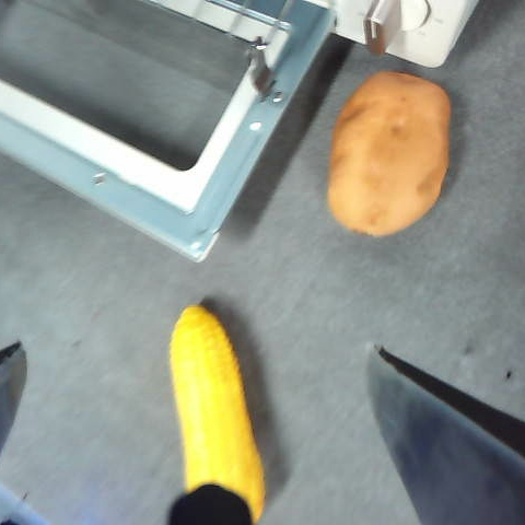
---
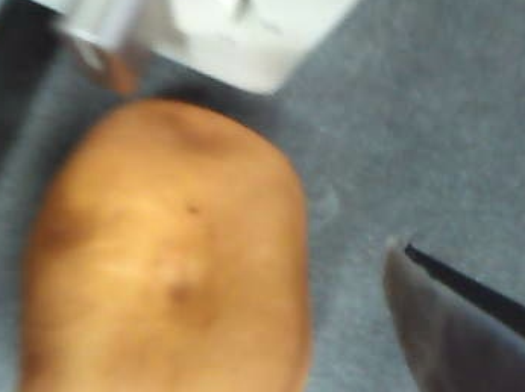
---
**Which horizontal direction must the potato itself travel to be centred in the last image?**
right

